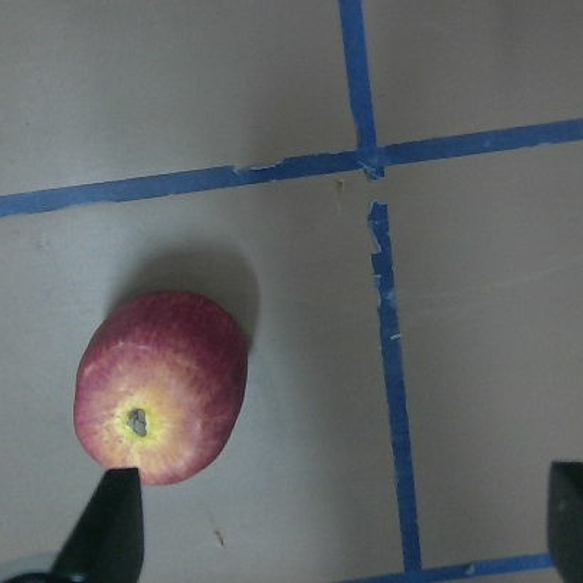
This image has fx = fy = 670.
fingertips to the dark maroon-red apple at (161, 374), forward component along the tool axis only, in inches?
4.1in

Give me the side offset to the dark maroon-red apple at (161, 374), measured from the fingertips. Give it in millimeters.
63mm to the left

